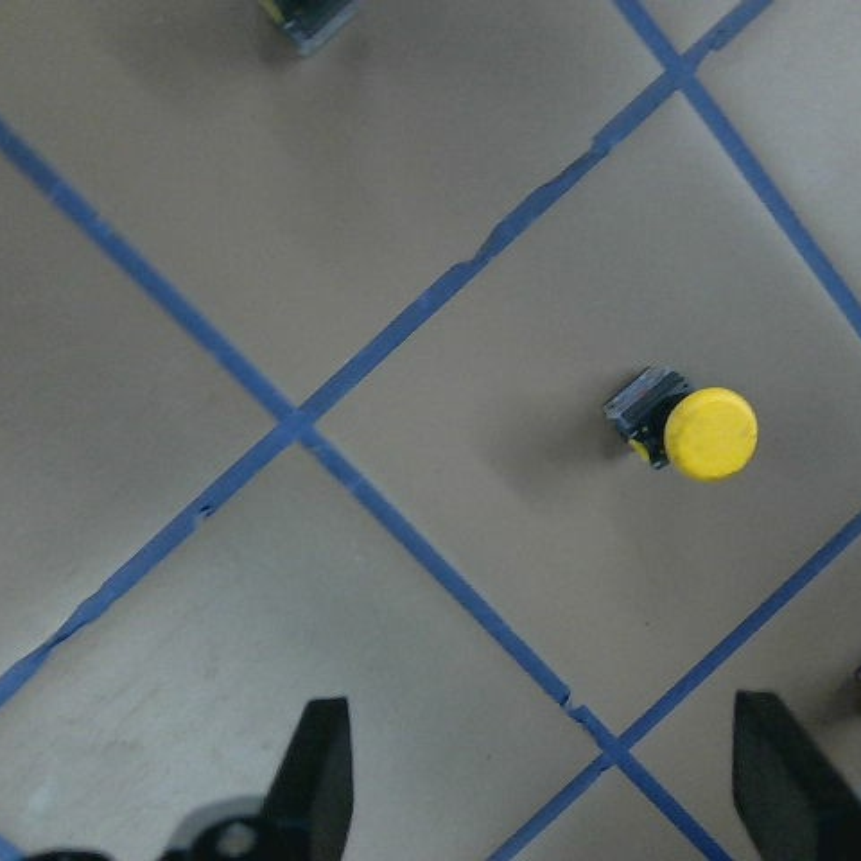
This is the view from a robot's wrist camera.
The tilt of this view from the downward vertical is 14 degrees.
